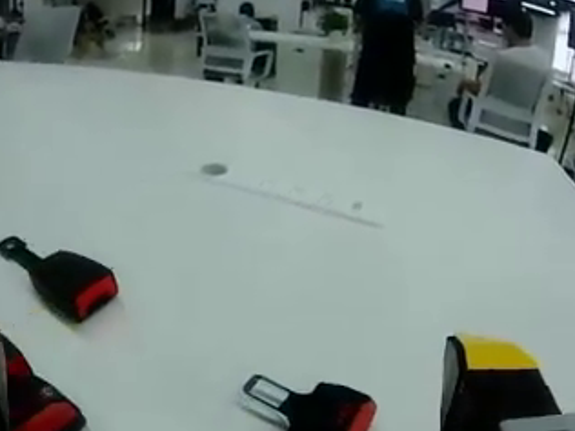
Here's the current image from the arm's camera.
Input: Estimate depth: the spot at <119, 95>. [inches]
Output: Approx. 37.8 in
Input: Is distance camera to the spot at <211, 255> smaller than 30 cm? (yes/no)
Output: No
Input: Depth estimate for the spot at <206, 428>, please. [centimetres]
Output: Approx. 22.7 cm
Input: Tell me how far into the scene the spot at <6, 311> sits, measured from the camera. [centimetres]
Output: Approx. 26.4 cm
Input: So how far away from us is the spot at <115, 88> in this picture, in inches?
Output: Approx. 40.9 in
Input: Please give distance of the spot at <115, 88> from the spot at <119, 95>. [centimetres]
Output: Approx. 10.8 cm
